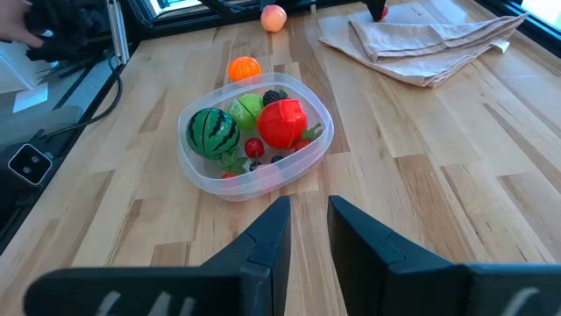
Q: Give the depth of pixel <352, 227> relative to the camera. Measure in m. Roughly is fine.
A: 0.08 m
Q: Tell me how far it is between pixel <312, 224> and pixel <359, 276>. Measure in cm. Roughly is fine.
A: 20 cm
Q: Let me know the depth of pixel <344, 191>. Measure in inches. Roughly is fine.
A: 12 in
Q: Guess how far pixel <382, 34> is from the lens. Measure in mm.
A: 495 mm
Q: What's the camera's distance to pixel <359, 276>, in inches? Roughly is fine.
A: 3 in
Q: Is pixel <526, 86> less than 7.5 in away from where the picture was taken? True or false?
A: false
